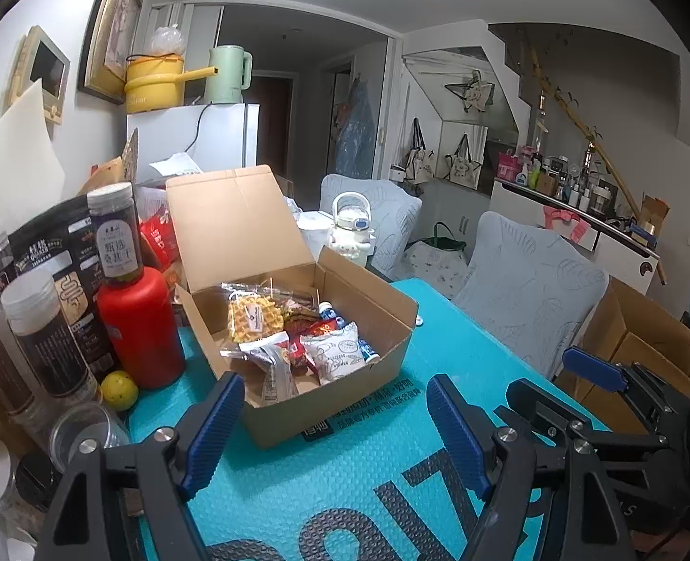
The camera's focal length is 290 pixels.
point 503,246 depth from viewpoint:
74.5 centimetres
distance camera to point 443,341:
49.1 centimetres
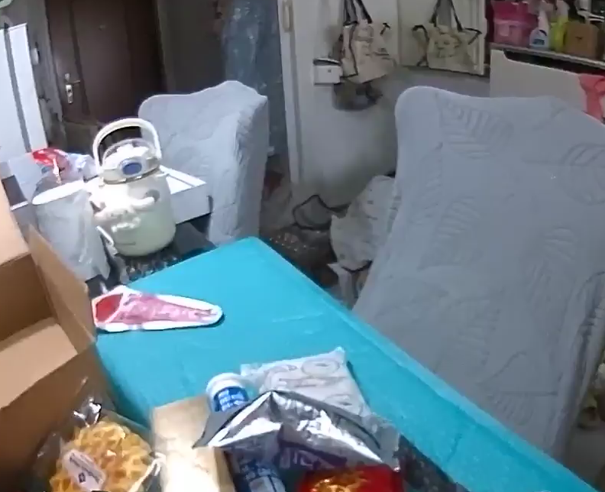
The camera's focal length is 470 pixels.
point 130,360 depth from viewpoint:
41.6 centimetres
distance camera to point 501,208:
59.6 centimetres
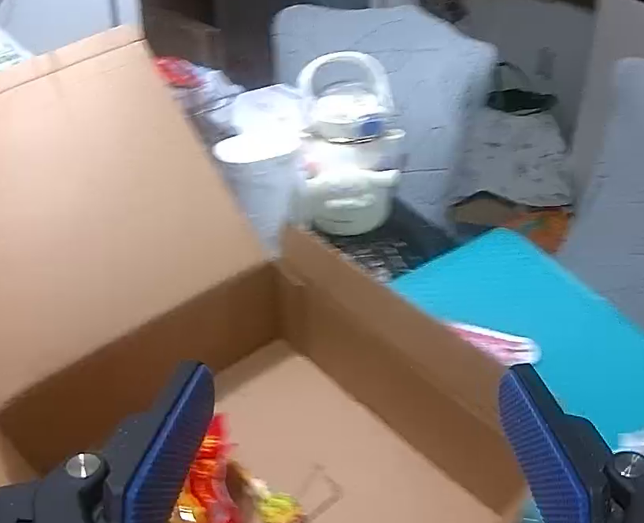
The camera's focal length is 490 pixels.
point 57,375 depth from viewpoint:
26.1 centimetres
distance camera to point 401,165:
64.5 centimetres
